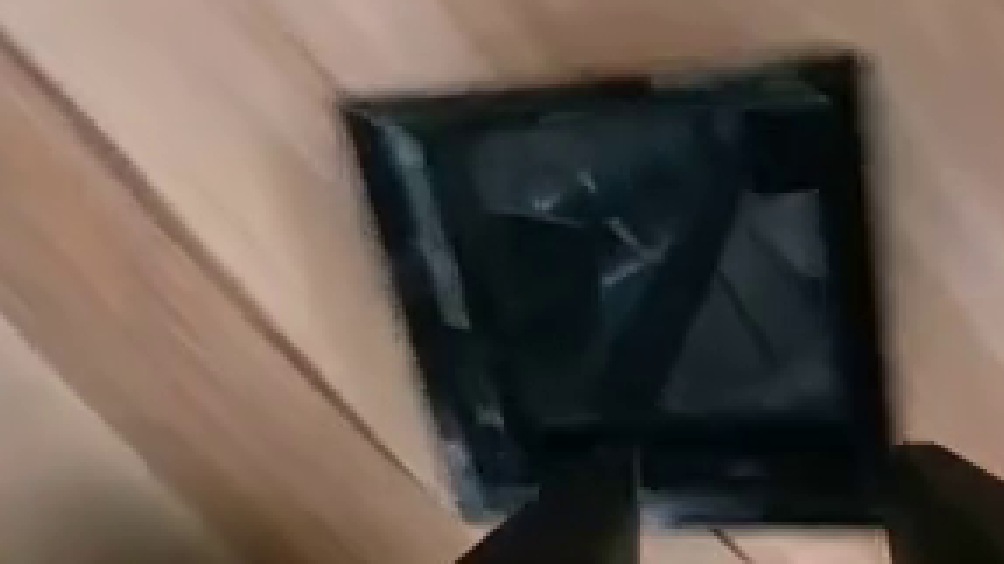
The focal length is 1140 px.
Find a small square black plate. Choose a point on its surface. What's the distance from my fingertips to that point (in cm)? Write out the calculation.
Where the fingertips would meet: at (781, 487), depth ≈ 10.9 cm
Small square black plate: at (624, 215), depth ≈ 14.9 cm
Forward = object depth - fingertip depth = 14.9 - 10.9 = 4.0 cm
Right of the fingertips ≈ -1.7 cm
Down from the fingertips ≈ -2.9 cm
Distance = sqrt(forward^2 + right^2 + down^2) = sqrt(4.0^2 + (-1.7)^2 + (-2.9)^2) = 5.2 cm
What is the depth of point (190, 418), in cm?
19.4
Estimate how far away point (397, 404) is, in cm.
18.1
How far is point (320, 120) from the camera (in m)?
0.158
